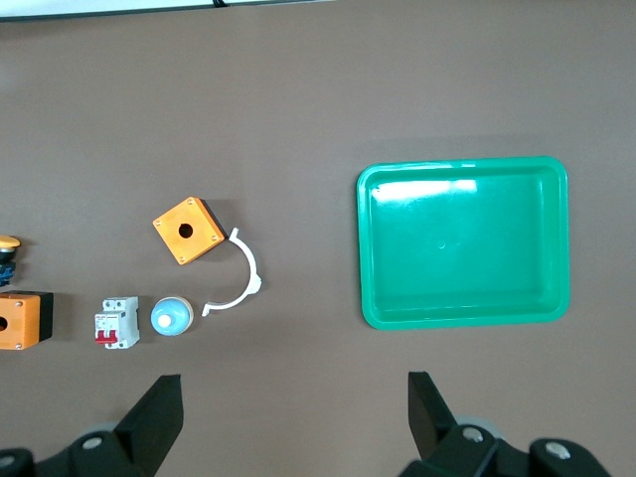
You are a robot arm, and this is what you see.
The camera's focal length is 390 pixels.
The distance of pixel <245, 364> from the green tray @ <464, 241> is about 41.7 centimetres.
Measured from the camera, the green tray @ <464, 241> is 63.3 centimetres away.
Measured point to point, pixel <472, 186> and pixel <355, 174> are 19.4 centimetres apart.
The range from the camera to pixel <472, 186> is 62.9 centimetres.
Measured from the camera, pixel <354, 405> is 64.7 centimetres away.
